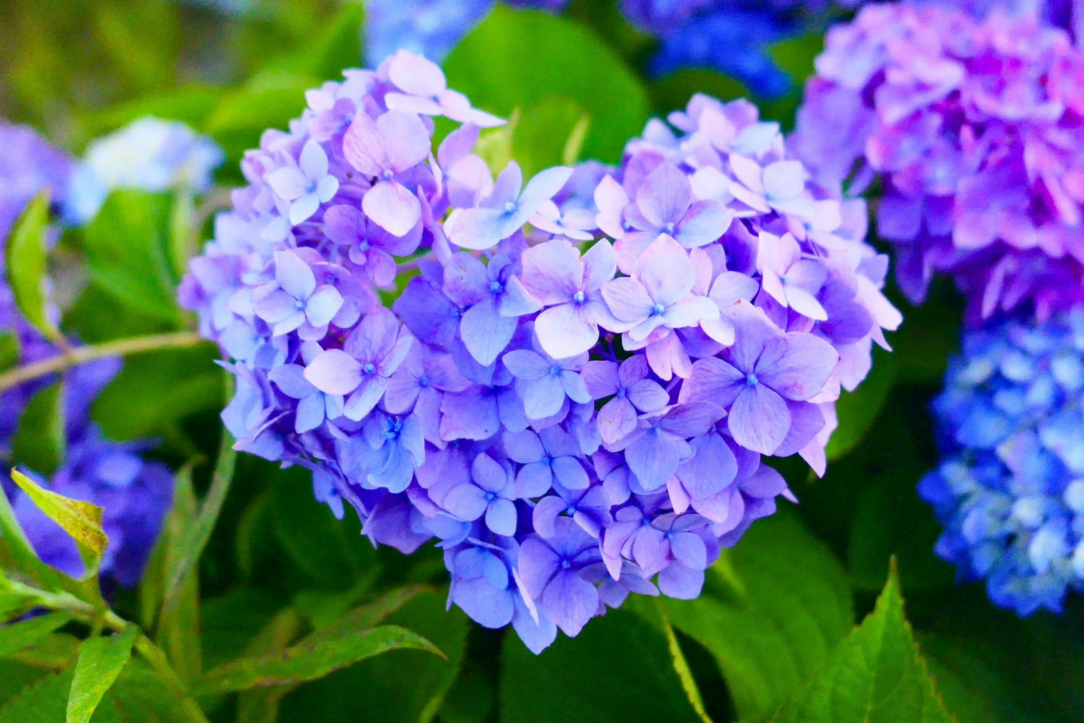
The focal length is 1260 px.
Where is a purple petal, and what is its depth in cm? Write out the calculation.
Pixel: (797, 364)
Endpoints: (754, 371), (838, 359)
Size in pixels = √((838 − 754)² + (371 − 359)²) = 85 px
Actual size ≈ 1.8 cm
Depth = focal length × actual size ÷ size in pixels = 1260 × 1.8 ÷ 85 = 26.7 cm
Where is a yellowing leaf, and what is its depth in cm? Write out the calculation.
Pixel: (70, 519)
Endpoints: (13, 469), (104, 552)
Size in pixels = √((104 − 13)² + (552 − 469)²) = 123 px
Actual size ≈ 2.9 cm
Depth = focal length × actual size ÷ size in pixels = 1260 × 2.9 ÷ 123 = 29.7 cm
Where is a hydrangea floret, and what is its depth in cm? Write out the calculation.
Pixel: (538, 338)
Endpoints: (185, 295), (858, 381)
Size in pixels = √((858 − 185)² + (381 − 295)²) = 678 px
Actual size ≈ 15.3 cm
Depth = focal length × actual size ÷ size in pixels = 1260 × 15.3 ÷ 678 = 28.4 cm
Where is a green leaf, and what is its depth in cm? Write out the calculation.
Pixel: (308, 660)
Endpoints: (195, 686), (432, 643)
Size in pixels = √((432 − 195)² + (686 − 643)²) = 241 px
Actual size ≈ 6.0 cm
Depth = focal length × actual size ÷ size in pixels = 1260 × 6.0 ÷ 241 = 31.4 cm
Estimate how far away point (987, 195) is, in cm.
34.6
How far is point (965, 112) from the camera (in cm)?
35.3
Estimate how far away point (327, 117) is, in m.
0.296
